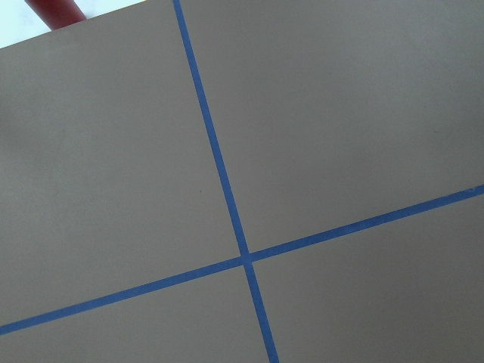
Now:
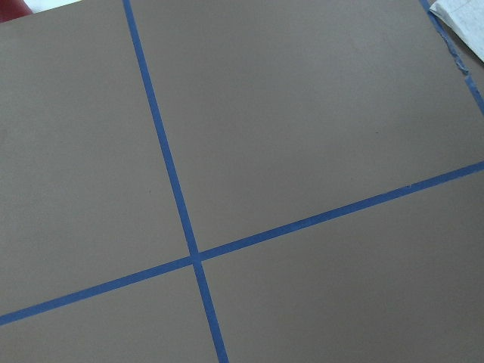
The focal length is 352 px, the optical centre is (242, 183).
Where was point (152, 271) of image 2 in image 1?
[203, 271]
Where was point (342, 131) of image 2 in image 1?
[399, 130]
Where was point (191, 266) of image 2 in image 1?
[242, 267]
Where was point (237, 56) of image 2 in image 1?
[288, 55]
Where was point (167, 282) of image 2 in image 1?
[218, 282]
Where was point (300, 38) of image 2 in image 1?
[353, 34]
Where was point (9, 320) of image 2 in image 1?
[67, 313]
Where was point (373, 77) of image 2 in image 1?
[431, 73]
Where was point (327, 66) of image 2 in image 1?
[382, 63]
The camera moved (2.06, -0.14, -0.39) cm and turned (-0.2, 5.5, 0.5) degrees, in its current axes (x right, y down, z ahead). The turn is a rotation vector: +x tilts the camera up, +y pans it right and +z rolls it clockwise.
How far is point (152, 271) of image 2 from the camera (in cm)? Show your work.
In image 1: (203, 271)
Lens distortion: small
Corrected for the turn = (203, 271) rotated by (0.2, -5.5, -0.5) degrees = (169, 272)
Shift in x = 169 - 152 = 17 px
Pixels from centre = 169 - 242 = -73 px
Depth = (focal length * move right - pixels from centre * move ahead) / shift = (352 * 2.06 - (-73) * (-0.39)) / 17 = (725.12 - 28.47) / 17 = 696.65 / 17 = 41.0 cm
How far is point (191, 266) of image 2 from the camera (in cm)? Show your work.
In image 1: (242, 267)
Lens distortion: small
Corrected for the turn = (242, 267) rotated by (0.2, -5.5, -0.5) degrees = (209, 266)
Shift in x = 209 - 191 = 18 px
Pixels from centre = 209 - 242 = -33 px
Depth = (focal length * move right - pixels from centre * move ahead) / shift = (352 * 2.06 - (-33) * (-0.39)) / 18 = (725.12 - 12.87) / 18 = 712.25 / 18 = 39.6 cm
